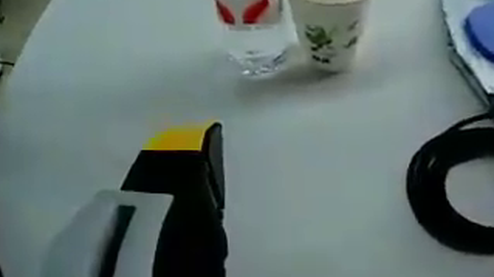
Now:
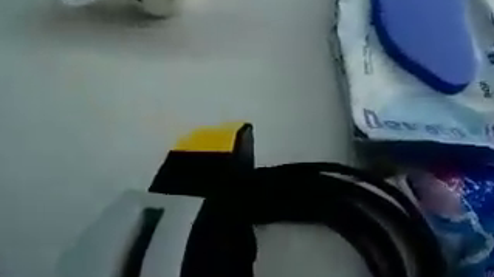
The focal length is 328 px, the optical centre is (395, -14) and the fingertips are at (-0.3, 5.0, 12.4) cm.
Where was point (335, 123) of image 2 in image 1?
[472, 103]
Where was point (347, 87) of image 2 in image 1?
[475, 79]
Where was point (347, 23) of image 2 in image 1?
[460, 47]
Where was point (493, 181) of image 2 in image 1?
out of view
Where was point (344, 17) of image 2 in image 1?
[457, 44]
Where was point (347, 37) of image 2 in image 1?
[463, 54]
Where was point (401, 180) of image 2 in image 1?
out of view
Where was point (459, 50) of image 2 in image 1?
out of view
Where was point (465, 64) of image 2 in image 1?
out of view
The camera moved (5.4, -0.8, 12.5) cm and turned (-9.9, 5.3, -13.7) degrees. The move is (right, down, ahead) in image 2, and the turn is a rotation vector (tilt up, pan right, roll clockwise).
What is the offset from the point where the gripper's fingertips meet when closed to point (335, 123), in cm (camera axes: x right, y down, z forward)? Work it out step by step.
In image 1: (472, 103)
Lens distortion: too large to triangulate
Depth ≈ 16.2 cm
Right of the camera ≈ -3.2 cm
Down from the camera ≈ 7.3 cm
Offset = (right, down, depth) - fingertips = (-3.2, 7.3, 16.2) - (-0.3, 5.0, 12.4) = (-2.9, 2.3, 3.8) cm
Would closing now pinch that exact spot? no
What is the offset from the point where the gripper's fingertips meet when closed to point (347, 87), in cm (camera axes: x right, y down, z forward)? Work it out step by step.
In image 1: (475, 79)
Lens distortion: too large to triangulate
Depth ≈ 16.4 cm
Right of the camera ≈ -2.5 cm
Down from the camera ≈ 5.3 cm
Offset = (right, down, depth) - fingertips = (-2.5, 5.3, 16.4) - (-0.3, 5.0, 12.4) = (-2.2, 0.3, 4.0) cm
Would closing now pinch that exact spot? no
